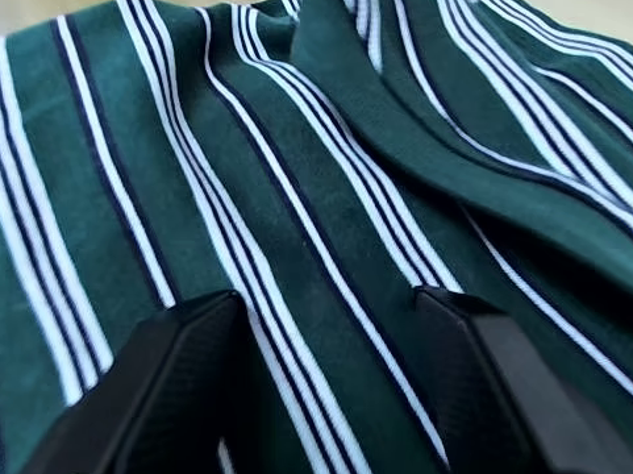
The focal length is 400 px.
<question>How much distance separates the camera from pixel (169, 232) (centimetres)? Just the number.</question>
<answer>10.7</answer>
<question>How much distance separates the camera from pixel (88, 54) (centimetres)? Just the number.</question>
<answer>13.0</answer>
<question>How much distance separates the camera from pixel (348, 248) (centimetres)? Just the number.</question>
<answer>10.5</answer>
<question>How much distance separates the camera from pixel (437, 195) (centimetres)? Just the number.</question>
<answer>11.1</answer>
